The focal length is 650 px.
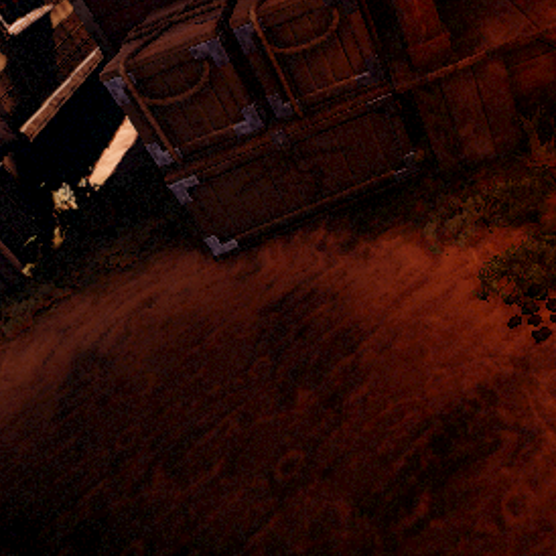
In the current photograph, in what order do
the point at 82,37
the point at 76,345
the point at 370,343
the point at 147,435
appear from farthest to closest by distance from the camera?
the point at 82,37 → the point at 76,345 → the point at 147,435 → the point at 370,343

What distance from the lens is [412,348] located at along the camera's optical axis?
411cm

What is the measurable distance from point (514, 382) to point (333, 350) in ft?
4.43

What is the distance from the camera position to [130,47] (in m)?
5.87

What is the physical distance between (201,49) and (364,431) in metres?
3.22

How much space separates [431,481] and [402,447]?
299 millimetres

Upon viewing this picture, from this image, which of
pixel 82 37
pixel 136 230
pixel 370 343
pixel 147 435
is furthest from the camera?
pixel 82 37

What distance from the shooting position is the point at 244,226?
602 centimetres

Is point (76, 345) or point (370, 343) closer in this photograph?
point (370, 343)

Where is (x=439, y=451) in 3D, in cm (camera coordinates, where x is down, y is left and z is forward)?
(94, -88, 341)

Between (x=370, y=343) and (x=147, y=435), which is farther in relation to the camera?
(x=147, y=435)

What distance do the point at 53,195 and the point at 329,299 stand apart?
4.79m

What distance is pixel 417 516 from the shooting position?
3155 millimetres

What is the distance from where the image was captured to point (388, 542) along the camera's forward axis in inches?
124

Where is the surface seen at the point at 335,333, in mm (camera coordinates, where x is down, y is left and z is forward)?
(394, -433, 4598)

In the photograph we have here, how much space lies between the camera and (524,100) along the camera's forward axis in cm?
523

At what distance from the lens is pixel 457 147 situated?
532 cm

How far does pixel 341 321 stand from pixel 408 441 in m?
1.28

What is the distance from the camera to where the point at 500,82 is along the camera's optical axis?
4.98 m

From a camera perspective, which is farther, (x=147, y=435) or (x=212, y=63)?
(x=212, y=63)

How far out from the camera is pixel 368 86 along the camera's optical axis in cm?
534

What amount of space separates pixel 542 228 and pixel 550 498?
2.13 metres

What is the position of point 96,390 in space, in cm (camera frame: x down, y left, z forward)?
(86, 132, 544)
